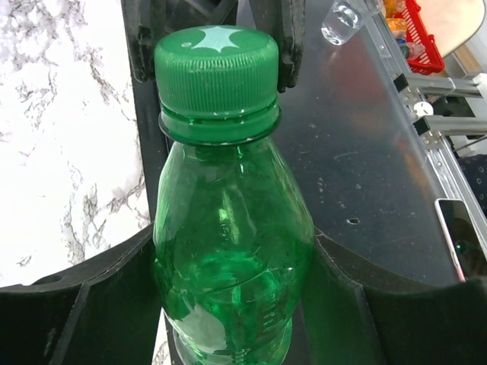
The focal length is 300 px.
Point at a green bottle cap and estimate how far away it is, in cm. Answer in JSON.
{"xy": [217, 72], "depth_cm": 5.9}
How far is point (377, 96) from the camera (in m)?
0.61
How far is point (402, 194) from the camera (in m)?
0.53
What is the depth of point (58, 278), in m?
0.08
